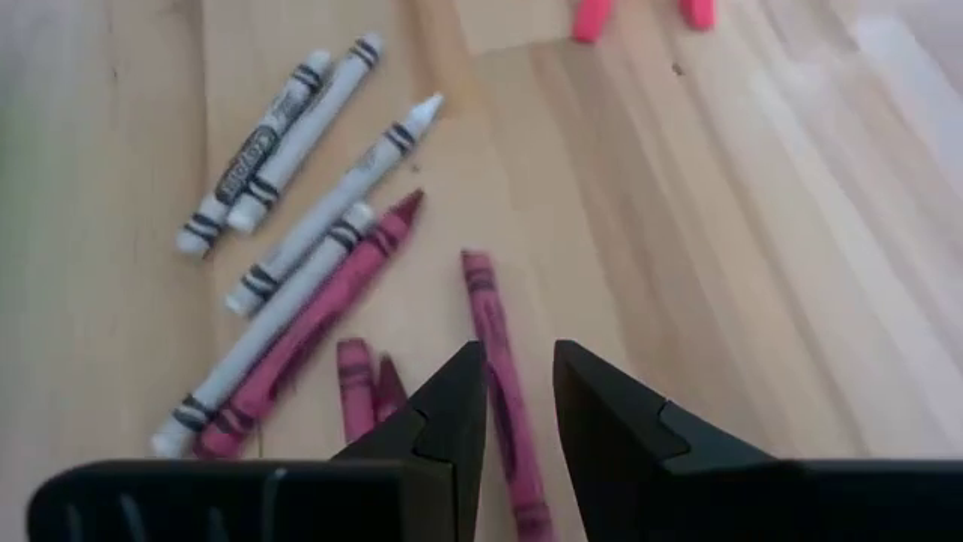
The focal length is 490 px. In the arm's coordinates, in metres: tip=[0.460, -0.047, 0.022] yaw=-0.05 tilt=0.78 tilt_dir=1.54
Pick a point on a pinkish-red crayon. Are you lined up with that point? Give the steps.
Pinkish-red crayon: pixel (513, 428)
Where the gripper would land if it went straight down: (520, 376)
Gap right in the image ~ -0.002 m
Gap up in the image ~ -0.012 m
Image right, in the arm's axes = (cos(yaw), sin(yaw)) = (cos(-0.05), sin(-0.05)) = (0.999, -0.050)
Image up, in the arm's axes = (-sin(yaw), cos(yaw)) = (0.050, 0.999)
Move = gap right * image right + gap up * image up = -0.002 * (0.999, -0.050) + (-0.012) * (0.050, 0.999) = (-0.003, -0.012) m
Goal = tip + move = (0.460, -0.047) + (-0.003, -0.012) = (0.457, -0.059) m
Length of the move = sqrt((-0.003)**2 + (-0.012)**2) = 0.012 m
Lined up (within 0.02 m)? 0.012 < 0.02, so yes
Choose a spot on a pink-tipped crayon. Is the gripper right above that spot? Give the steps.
Pink-tipped crayon: pixel (249, 405)
Where the gripper would land if it went straight down: (520, 376)
Gap right in the image ~ -0.069 m
Gap up in the image ~ -0.007 m
Image right, in the arm's axes = (cos(yaw), sin(yaw)) = (cos(-0.05), sin(-0.05)) = (0.999, -0.050)
Image up, in the arm's axes = (-sin(yaw), cos(yaw)) = (0.050, 0.999)
Move = gap right * image right + gap up * image up = -0.069 * (0.999, -0.050) + (-0.007) * (0.050, 0.999) = (-0.069, -0.004) m
Goal = tip + move = (0.460, -0.047) + (-0.069, -0.004) = (0.391, -0.051) m
Length of the move = sqrt((-0.069)**2 + (-0.004)**2) = 0.069 m
Lined up (within 0.02 m)? 0.069 >= 0.02, so no
